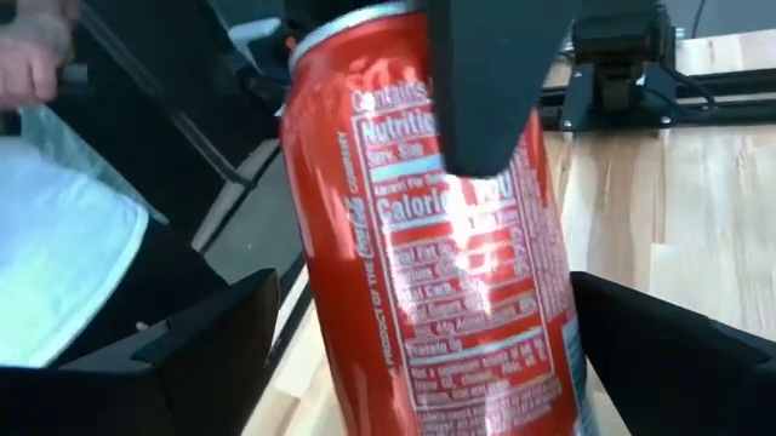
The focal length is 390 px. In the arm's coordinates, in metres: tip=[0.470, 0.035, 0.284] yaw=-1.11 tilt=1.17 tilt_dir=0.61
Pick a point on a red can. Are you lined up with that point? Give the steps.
Red can: pixel (434, 252)
Where the gripper would land if lowered straight down: (433, 284)
Gap right in the image ≈ 0.007 m
Gap up in the image ≈ -0.015 m, after correcting for the viewing angle (in raw pixels, the point is above the landing spot)
Image right, in the arm's axes = (cos(yaw), sin(yaw)) = (cos(-1.11), sin(-1.11)) = (0.445, -0.896)
Image up, in the arm's axes = (-sin(yaw), cos(yaw)) = (0.896, 0.445)
Move = gap right * image right + gap up * image up = 0.007 * (0.445, -0.896) + (-0.015) * (0.896, 0.445) = (-0.010, -0.013) m
New position = tip + move = (0.470, 0.035) + (-0.010, -0.013) = (0.460, 0.022) m
Distance to move = sqrt((-0.010)^2 + (-0.013)^2) = 0.016 m
Lined up (within 0.02 m)? 0.016 < 0.02, so yes
